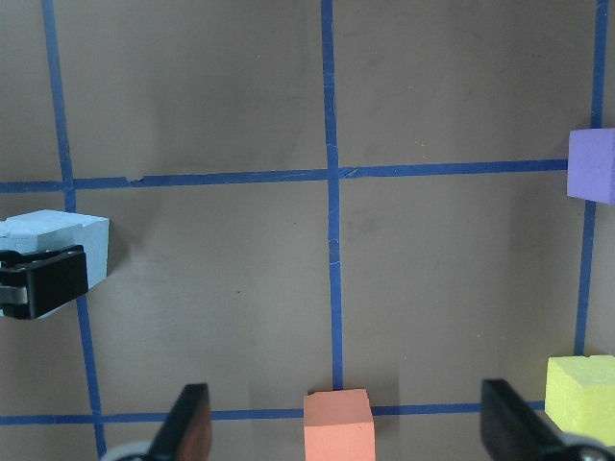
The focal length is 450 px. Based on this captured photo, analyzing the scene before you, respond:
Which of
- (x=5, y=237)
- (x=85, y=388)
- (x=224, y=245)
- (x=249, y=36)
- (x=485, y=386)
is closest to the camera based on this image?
(x=485, y=386)

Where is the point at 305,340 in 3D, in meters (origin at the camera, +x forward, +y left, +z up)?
(0.435, 0.004, -0.107)

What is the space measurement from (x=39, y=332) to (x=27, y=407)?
0.276ft

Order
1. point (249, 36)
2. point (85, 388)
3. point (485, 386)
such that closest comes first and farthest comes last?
1. point (485, 386)
2. point (249, 36)
3. point (85, 388)

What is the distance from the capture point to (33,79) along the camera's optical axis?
15.56 inches

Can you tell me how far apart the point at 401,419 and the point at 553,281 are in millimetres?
199

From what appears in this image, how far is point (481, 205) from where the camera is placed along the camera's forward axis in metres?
0.409

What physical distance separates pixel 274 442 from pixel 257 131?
30.9 cm

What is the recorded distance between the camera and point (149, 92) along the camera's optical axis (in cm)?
39.6

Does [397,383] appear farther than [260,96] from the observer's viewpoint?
Yes

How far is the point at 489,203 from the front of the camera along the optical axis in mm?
409

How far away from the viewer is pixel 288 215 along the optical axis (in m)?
0.414

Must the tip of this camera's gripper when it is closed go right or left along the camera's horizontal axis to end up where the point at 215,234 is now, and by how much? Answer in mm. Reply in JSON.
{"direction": "left", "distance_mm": 99}

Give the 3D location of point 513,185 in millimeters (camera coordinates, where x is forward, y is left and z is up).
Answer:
(406, -185, 41)

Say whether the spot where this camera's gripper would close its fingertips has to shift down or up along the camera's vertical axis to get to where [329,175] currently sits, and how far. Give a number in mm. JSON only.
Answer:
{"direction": "up", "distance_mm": 108}

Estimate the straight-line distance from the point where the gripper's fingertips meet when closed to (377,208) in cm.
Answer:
26.8

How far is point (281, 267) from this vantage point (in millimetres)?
422

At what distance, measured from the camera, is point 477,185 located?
406 millimetres

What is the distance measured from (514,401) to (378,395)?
338mm

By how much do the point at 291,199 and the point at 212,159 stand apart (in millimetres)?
80

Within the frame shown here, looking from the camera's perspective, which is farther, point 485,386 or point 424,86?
point 424,86

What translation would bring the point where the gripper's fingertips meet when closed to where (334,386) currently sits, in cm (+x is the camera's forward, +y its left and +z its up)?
(28.2, -1.3, -9.7)

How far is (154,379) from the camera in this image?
44.4 cm

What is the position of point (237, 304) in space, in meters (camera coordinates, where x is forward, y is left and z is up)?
(0.429, 0.069, -0.071)

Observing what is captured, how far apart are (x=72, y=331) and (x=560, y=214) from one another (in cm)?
47.7

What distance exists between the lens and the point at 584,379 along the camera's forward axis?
38.9 centimetres

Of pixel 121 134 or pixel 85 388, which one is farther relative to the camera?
pixel 85 388
